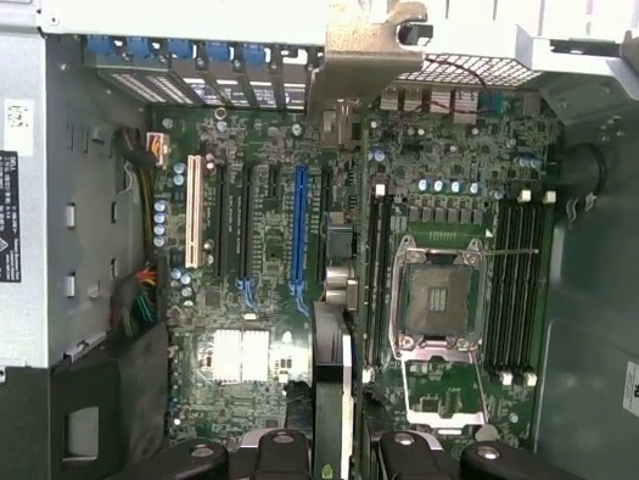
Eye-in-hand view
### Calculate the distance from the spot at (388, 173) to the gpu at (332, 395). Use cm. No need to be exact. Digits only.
27

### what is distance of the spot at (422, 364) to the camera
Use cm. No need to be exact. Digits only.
39

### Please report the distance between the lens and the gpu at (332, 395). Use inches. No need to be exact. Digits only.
5

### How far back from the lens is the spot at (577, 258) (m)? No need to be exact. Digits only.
0.36

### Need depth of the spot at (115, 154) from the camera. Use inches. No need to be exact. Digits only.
12

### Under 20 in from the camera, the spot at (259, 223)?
yes

